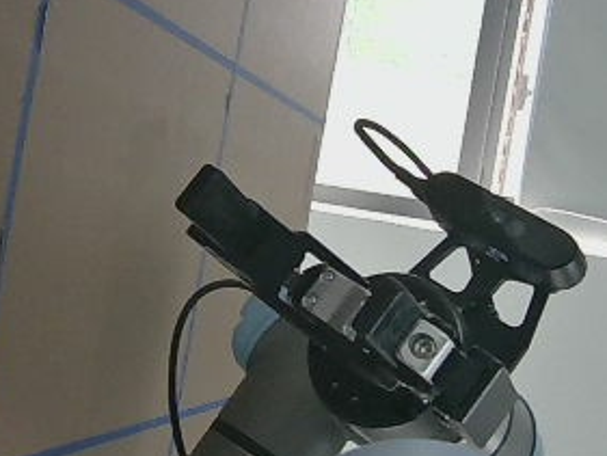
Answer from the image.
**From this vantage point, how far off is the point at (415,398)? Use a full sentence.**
In this image, the depth of the point at (415,398) is roughly 49.7 cm.

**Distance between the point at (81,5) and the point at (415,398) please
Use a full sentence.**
The direct distance between the point at (81,5) and the point at (415,398) works out to 46.5 cm.

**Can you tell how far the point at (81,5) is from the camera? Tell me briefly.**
The point at (81,5) sits 80.2 cm from the camera.

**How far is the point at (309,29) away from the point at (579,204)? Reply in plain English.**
Straight-line distance, the point at (309,29) to the point at (579,204): 135.3 cm.

